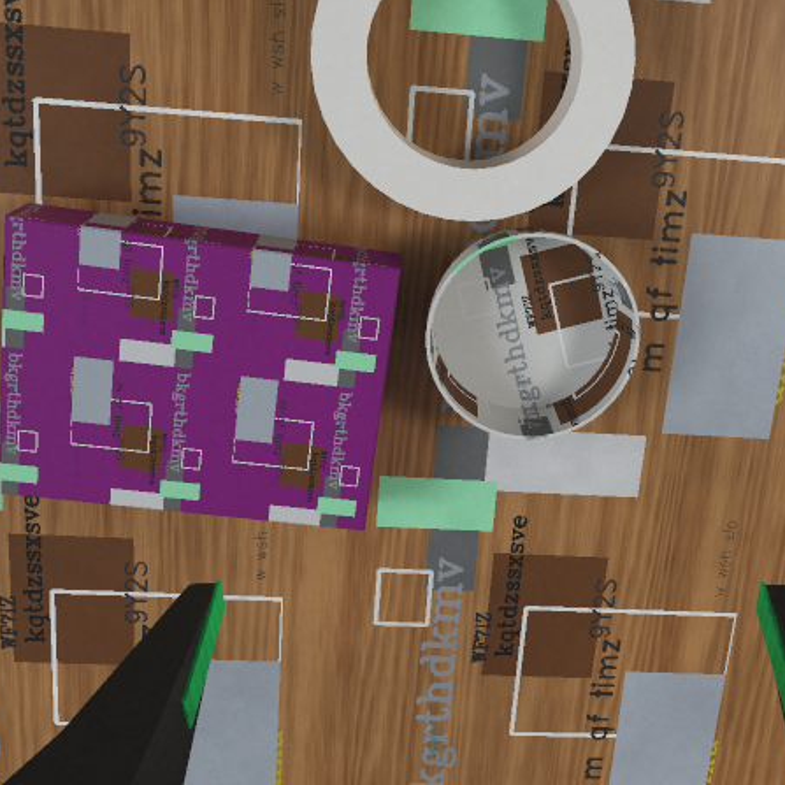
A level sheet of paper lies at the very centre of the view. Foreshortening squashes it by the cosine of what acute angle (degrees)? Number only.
19
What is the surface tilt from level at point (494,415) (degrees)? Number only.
83
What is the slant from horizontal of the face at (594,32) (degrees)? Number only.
0
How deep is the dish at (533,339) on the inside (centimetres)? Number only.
2.4
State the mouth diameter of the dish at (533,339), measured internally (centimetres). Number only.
7.8
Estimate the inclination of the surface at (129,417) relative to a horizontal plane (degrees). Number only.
0
